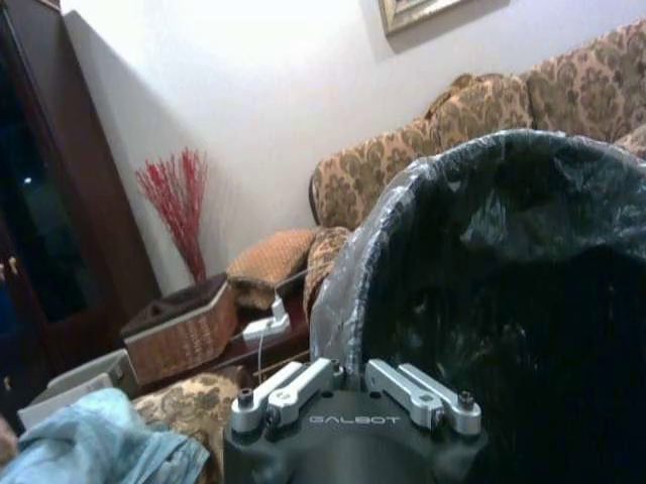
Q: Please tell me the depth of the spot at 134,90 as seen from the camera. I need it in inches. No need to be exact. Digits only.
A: 78
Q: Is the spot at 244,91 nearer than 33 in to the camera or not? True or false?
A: false
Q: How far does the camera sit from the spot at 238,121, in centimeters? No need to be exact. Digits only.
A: 204
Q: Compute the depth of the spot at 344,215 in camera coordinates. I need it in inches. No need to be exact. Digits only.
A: 72
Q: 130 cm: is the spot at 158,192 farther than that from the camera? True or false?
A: true
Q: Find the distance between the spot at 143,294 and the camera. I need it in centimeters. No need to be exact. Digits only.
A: 200
